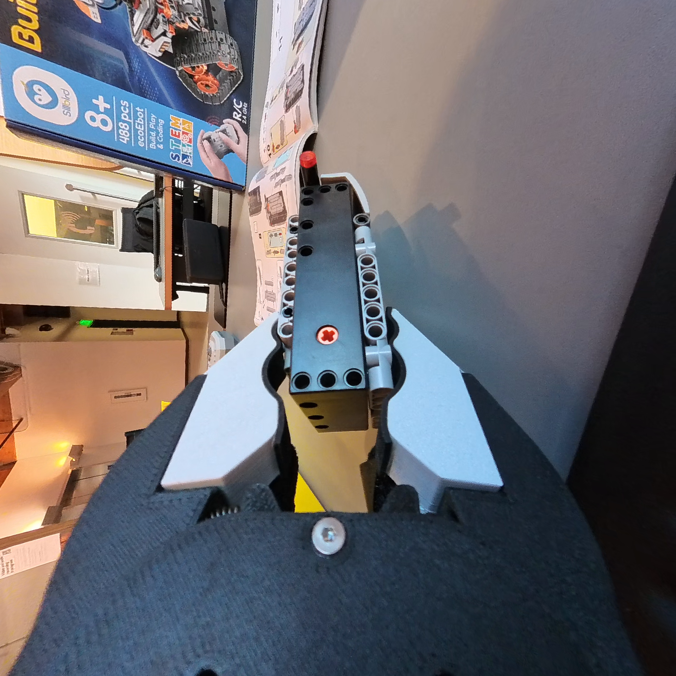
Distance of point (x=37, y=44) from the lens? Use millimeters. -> around 261 millimetres
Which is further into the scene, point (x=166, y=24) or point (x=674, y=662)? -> point (x=166, y=24)
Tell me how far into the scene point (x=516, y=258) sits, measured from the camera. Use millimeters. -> around 106 millimetres
